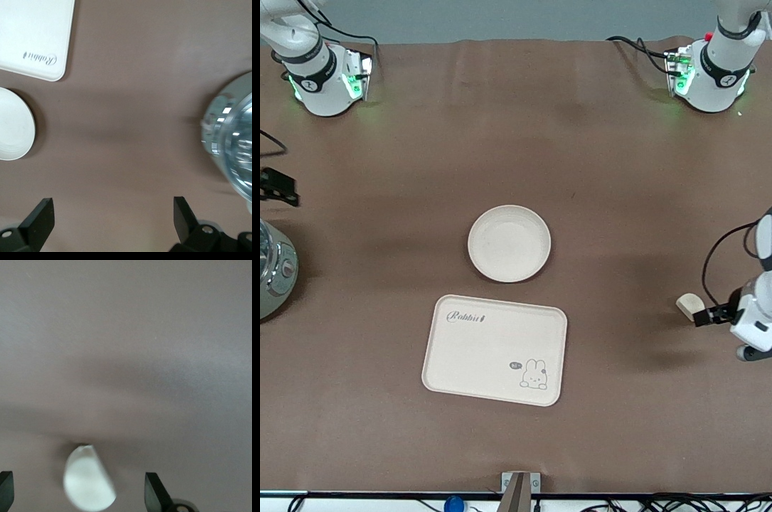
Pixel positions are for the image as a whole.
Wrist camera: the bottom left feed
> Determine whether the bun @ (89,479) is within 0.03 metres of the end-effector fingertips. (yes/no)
no
